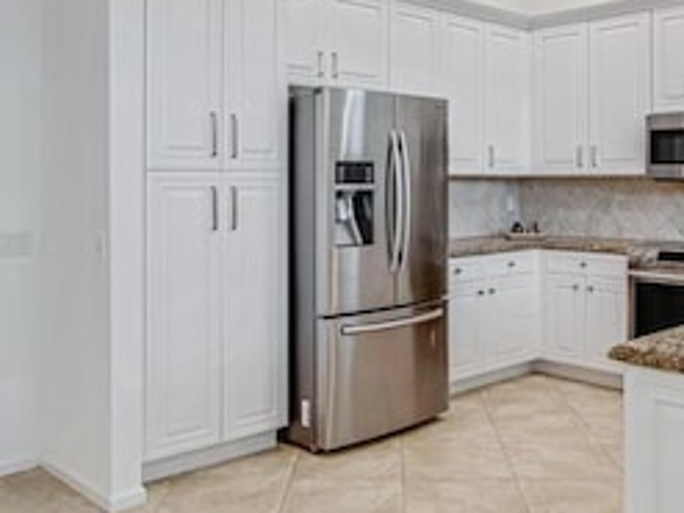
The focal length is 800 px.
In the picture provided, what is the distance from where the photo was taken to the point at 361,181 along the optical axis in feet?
13.0

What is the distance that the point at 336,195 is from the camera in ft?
12.7

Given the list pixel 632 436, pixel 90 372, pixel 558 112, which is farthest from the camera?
pixel 558 112

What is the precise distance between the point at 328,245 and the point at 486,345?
1650mm

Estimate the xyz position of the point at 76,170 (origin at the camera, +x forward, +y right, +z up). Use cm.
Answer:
(350, -113, 38)

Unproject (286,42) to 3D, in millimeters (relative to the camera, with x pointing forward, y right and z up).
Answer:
(3936, -270, 1074)

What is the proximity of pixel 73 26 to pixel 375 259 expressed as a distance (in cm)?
177

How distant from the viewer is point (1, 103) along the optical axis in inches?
142

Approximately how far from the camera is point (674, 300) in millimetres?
4562

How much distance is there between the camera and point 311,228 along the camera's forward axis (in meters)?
3.89

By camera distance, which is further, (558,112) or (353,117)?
(558,112)

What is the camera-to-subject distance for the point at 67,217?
358 cm

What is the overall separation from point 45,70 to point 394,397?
2.31 m

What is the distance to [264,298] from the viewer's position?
3906 mm

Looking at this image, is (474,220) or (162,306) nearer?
(162,306)

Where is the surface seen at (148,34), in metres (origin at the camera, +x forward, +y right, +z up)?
(3.34, -0.81, 0.94)

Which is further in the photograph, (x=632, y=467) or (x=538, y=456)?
(x=538, y=456)

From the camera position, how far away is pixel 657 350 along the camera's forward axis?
75.7 inches

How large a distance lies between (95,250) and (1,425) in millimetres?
973

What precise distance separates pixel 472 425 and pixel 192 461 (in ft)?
4.98

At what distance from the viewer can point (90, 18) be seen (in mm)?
3356

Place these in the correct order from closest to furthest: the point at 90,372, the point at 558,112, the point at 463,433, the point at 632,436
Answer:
the point at 632,436 → the point at 90,372 → the point at 463,433 → the point at 558,112

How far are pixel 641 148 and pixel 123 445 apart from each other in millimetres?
3529
